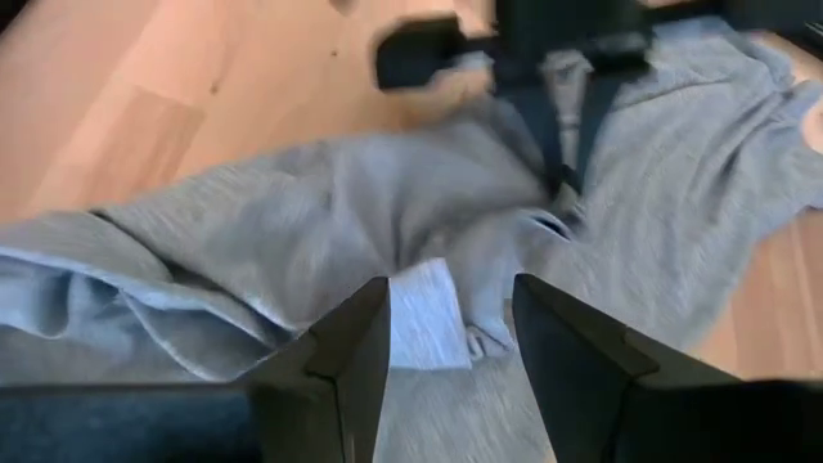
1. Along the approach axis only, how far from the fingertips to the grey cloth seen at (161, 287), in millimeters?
roughly 47 millimeters
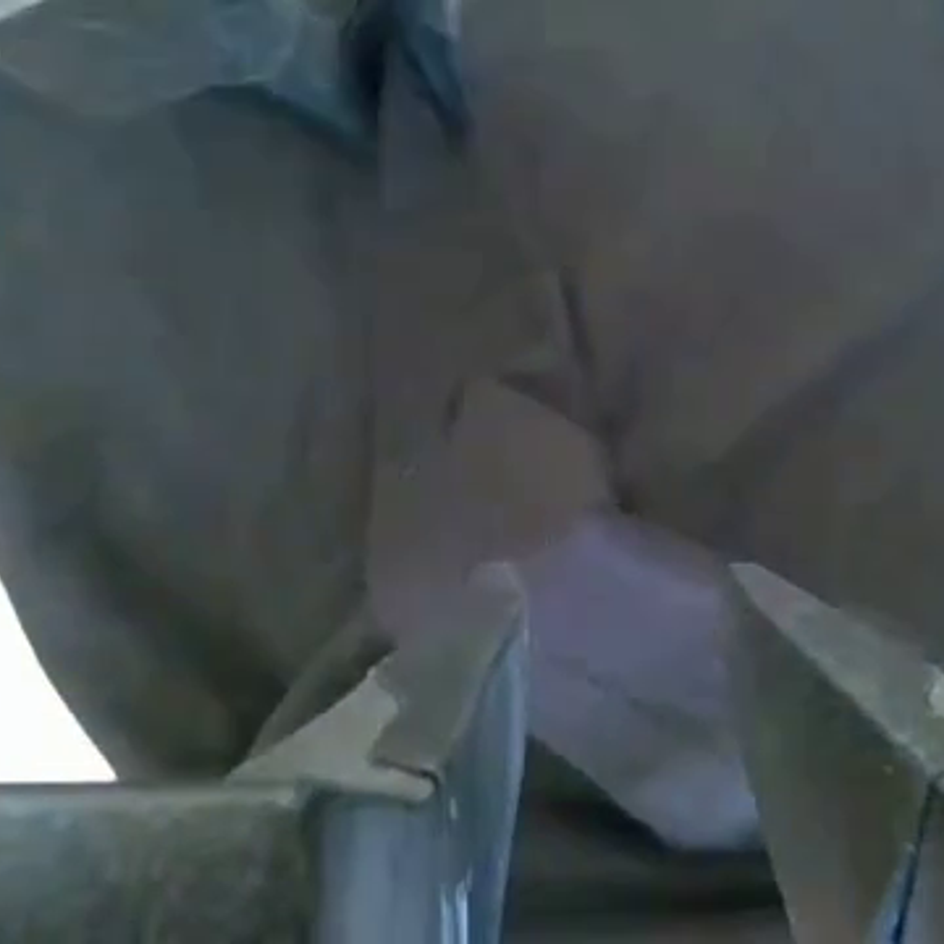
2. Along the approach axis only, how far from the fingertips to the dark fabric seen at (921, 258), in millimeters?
roughly 153 millimeters
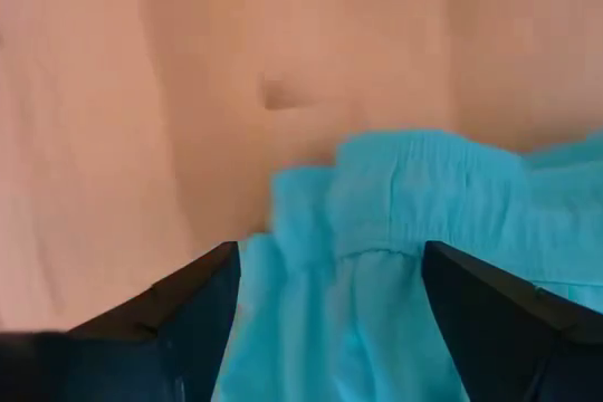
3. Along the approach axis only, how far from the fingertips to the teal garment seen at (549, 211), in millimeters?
roughly 25 millimeters
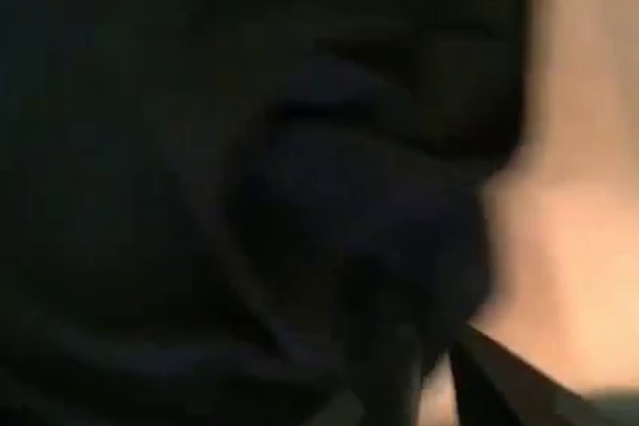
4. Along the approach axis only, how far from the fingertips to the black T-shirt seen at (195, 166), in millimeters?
roughly 98 millimeters
